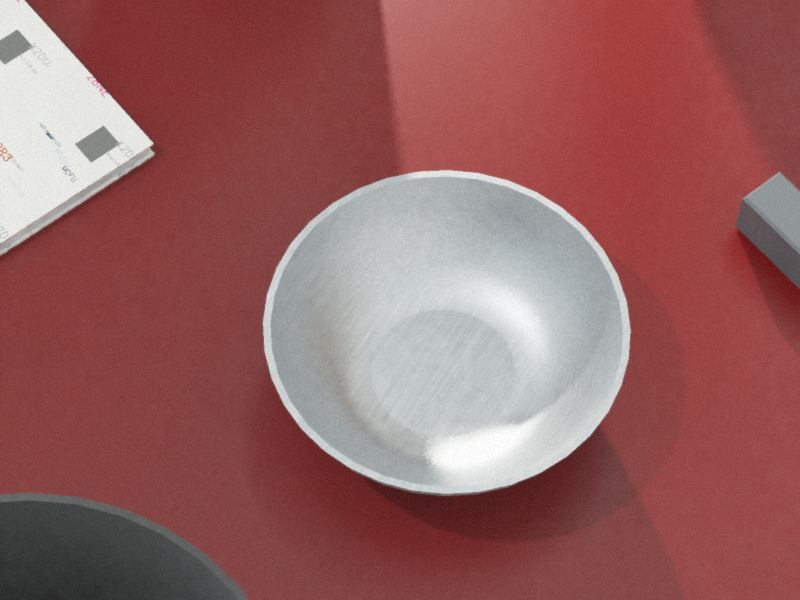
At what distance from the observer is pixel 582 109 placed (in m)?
1.091

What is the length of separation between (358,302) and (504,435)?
0.086m

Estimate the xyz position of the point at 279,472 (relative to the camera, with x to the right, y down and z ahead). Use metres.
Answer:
(-0.050, 0.071, 1.001)

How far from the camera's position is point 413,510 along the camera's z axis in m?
0.994

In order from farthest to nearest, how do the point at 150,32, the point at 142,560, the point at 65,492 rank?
the point at 150,32, the point at 65,492, the point at 142,560

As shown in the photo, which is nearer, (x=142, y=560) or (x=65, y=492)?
(x=142, y=560)

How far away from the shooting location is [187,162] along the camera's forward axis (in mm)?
1074

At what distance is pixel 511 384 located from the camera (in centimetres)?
101.8

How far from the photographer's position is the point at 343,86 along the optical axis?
109.5 centimetres

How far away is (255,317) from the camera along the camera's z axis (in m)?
1.037

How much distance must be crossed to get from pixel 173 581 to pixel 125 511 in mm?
42

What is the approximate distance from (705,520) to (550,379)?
0.087 meters

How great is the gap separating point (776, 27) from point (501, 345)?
214mm

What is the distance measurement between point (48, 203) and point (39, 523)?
0.687 feet

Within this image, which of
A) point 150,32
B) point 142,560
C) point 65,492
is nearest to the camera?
point 142,560

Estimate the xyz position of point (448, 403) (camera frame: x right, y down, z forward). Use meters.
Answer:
(0.020, 0.043, 1.014)

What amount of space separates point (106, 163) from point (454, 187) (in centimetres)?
15.7

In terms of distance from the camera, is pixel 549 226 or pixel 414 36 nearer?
pixel 549 226

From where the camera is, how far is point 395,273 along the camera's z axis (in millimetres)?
1036

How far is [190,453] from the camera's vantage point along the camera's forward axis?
1005 millimetres

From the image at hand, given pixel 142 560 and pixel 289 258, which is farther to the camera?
pixel 289 258

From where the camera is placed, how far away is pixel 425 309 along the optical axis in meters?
1.035

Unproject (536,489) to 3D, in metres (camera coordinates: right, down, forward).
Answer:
(0.056, 0.078, 0.999)
